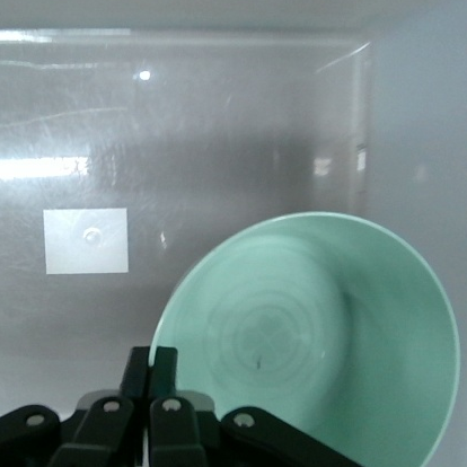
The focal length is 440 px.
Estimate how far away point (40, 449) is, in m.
0.106
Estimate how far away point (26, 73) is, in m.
0.222
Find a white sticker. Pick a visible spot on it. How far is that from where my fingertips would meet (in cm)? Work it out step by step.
Where the fingertips would meet: pixel (152, 390), depth: about 16.4 cm
White sticker: pixel (87, 239), depth: about 23.4 cm
Ahead = object depth - fingertip depth = 23.4 - 16.4 = 7.0 cm
Right of the fingertips: about -3.9 cm
Down from the fingertips: about -5.4 cm
Total distance = sqrt(ahead^2 + right^2 + down^2) = sqrt(7.0^2 + (-3.9)^2 + (-5.4)^2) = 9.7 cm
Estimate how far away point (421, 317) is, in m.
0.162
